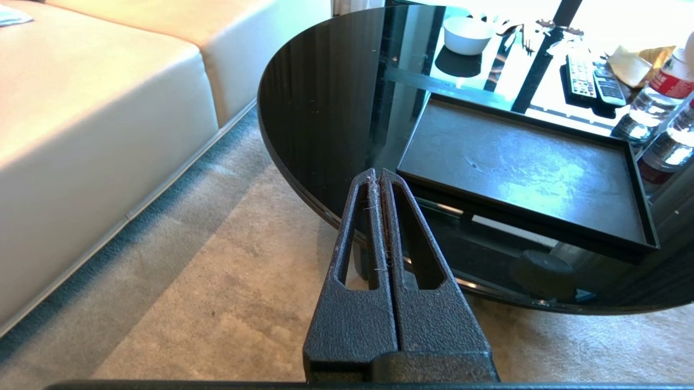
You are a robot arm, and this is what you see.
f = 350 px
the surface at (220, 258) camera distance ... 931 mm
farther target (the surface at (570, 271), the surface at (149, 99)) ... The surface at (149, 99)
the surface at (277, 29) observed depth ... 1176 mm
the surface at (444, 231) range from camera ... 468 mm
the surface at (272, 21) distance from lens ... 1131 mm
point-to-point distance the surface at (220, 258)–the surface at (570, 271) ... 787 mm
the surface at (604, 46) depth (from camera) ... 899 mm
